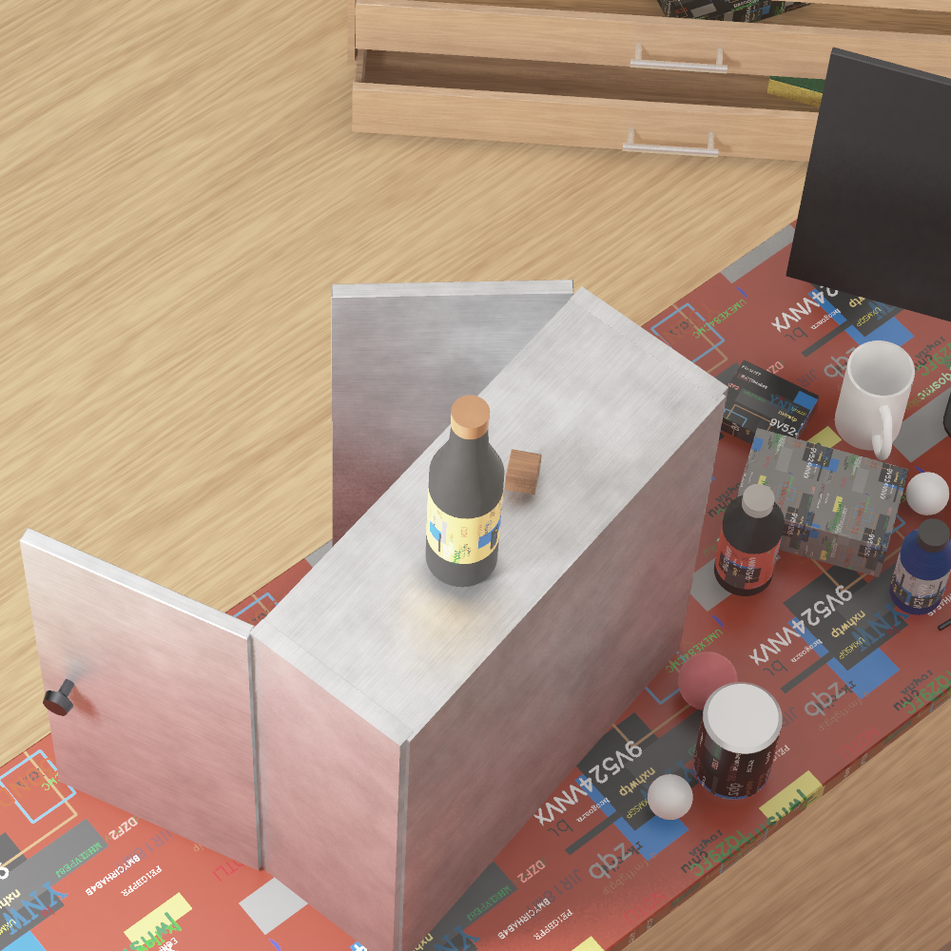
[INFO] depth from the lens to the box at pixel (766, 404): 11.5ft.
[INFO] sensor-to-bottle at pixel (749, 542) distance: 10.9ft.
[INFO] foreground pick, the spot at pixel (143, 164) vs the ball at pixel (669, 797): The ball at pixel (669, 797).
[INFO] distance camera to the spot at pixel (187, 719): 9.9ft.
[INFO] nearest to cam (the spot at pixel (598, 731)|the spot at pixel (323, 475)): The spot at pixel (598, 731).
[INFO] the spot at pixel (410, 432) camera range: 10.5ft.
